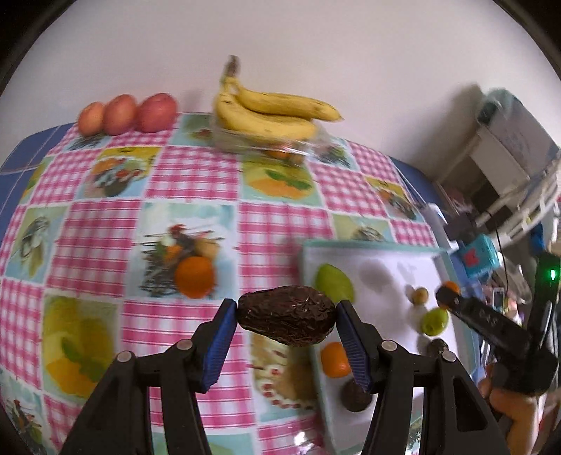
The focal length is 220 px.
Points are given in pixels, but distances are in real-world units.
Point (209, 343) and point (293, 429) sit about 0.164 metres from each other.
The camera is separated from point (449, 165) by 0.527 metres.
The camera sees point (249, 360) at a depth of 0.180 metres.
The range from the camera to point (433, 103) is 0.366 metres.
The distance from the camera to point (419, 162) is 0.539 metres.
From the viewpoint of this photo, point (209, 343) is 0.074 metres away.
